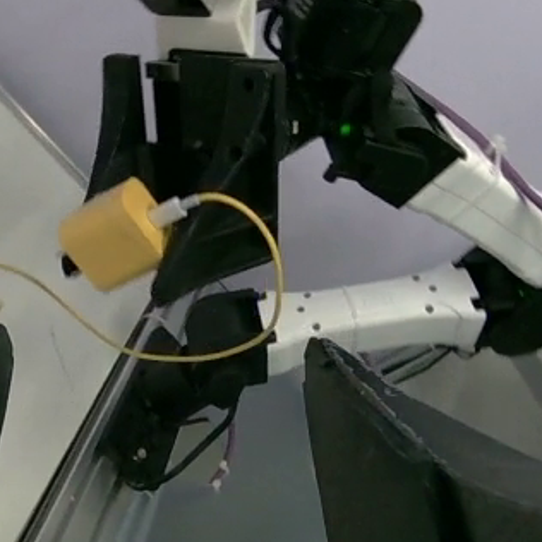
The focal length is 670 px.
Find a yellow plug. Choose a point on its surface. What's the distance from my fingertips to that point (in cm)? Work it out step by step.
Where the fingertips would meet: pixel (156, 348), depth ~ 14.9 cm
Yellow plug: pixel (110, 237), depth ~ 31.8 cm
Ahead = object depth - fingertip depth = 31.8 - 14.9 = 16.9 cm
Right of the fingertips ~ -2.8 cm
Down from the fingertips ~ -3.2 cm
Total distance = sqrt(ahead**2 + right**2 + down**2) = sqrt(16.9**2 + (-2.8)**2 + (-3.2)**2) = 17.4 cm
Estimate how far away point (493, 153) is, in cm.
49.0
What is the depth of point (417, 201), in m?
0.470
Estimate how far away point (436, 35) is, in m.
0.730
